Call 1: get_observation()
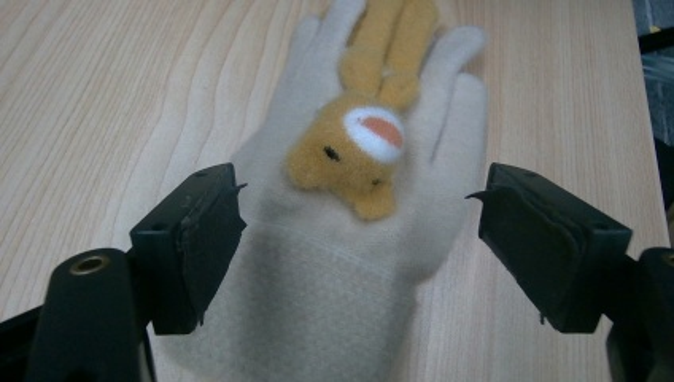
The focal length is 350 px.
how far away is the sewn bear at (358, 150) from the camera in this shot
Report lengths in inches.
4.3
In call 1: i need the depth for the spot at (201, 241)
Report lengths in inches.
3.0
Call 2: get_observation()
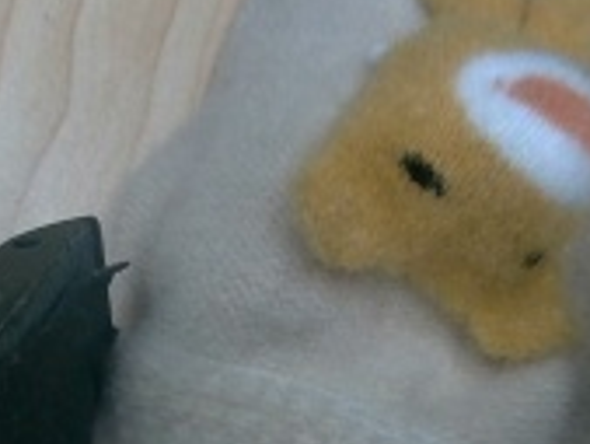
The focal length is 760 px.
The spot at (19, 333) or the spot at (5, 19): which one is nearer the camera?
spot at (19, 333)
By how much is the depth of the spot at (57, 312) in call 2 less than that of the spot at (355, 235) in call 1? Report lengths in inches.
1.4
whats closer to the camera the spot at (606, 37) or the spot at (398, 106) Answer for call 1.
spot at (398, 106)
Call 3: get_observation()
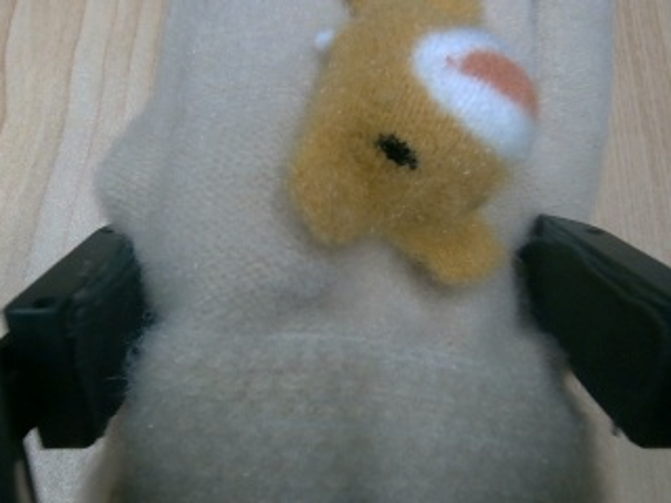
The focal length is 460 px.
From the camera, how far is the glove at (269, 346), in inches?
2.8
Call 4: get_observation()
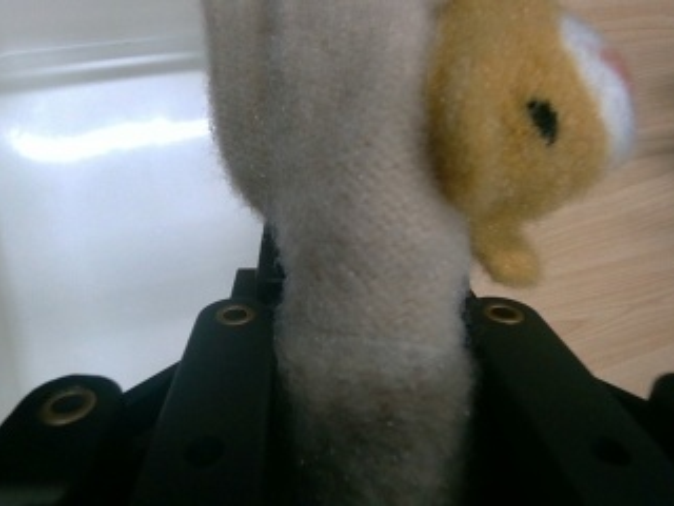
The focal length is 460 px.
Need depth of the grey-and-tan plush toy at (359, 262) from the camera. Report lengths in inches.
2.8
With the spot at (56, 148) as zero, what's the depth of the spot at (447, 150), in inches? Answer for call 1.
-0.9
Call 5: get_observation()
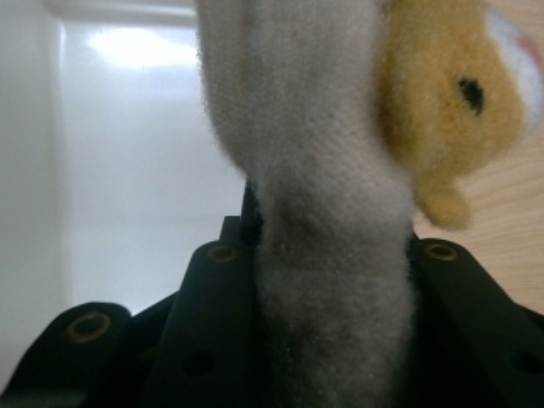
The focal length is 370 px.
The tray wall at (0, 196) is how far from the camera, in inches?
7.3
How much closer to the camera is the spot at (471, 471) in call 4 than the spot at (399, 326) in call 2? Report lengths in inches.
0.8
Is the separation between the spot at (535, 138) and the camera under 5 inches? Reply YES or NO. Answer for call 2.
YES
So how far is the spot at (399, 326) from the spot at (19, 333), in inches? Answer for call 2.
1.7
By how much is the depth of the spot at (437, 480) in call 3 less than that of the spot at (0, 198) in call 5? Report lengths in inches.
4.7
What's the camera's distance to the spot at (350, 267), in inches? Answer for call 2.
3.5
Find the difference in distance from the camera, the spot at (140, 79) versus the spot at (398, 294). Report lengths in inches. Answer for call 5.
7.3
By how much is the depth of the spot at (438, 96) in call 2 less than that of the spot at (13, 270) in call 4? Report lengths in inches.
6.4
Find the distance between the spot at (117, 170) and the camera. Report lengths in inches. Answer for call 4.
10.8
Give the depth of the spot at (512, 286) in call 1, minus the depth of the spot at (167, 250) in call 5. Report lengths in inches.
-4.2
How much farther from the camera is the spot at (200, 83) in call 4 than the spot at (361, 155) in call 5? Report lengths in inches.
8.9
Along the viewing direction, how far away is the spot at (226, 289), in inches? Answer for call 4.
11.3
